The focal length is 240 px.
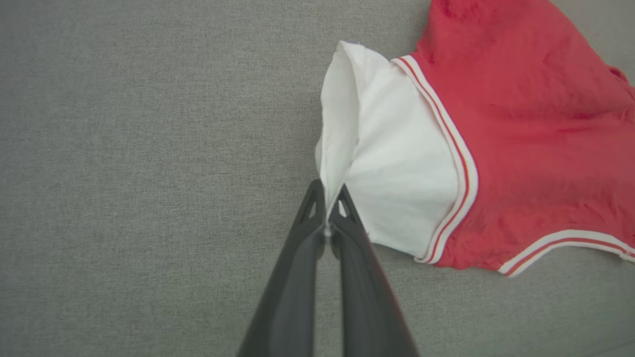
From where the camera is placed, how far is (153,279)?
0.164 meters

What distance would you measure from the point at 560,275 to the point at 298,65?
29.4 cm

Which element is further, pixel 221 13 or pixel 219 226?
pixel 221 13

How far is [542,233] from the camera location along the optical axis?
0.646 ft

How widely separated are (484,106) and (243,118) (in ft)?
0.640

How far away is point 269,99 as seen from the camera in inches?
8.01

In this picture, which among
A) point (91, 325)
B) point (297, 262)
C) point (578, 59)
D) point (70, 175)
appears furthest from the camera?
point (578, 59)

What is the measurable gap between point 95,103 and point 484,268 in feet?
1.128

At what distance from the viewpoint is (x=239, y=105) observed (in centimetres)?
19.9

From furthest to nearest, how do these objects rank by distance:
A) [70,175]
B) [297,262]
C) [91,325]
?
1. [70,175]
2. [91,325]
3. [297,262]

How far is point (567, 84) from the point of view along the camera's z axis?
0.646 ft

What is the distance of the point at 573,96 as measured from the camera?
0.654 feet

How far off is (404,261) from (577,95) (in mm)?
211

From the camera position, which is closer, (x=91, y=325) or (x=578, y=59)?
(x=91, y=325)

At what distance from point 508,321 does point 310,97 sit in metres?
0.245

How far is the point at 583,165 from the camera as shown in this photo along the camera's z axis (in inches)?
7.65

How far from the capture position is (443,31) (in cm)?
21.2

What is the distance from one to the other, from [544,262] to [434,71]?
7.42 inches

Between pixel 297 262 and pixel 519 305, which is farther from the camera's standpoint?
pixel 519 305

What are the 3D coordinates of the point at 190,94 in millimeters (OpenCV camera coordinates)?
(-104, -63, 198)

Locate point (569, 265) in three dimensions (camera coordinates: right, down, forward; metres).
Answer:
(0.223, 0.084, 0.201)

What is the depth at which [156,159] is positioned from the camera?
182 millimetres

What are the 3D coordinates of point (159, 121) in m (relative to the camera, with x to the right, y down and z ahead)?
(-0.124, -0.039, 0.190)
